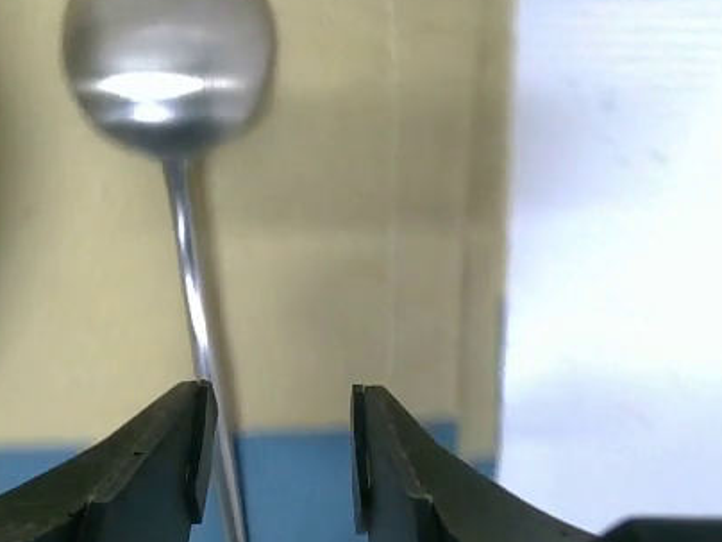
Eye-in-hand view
- Can the camera see the silver spoon right now? Write 1 for yes and 0 for no.
- 1
- Please tell me the depth of the surface at (374, 2) as seen from the camera. Measure in centimetres.
- around 17.3 cm
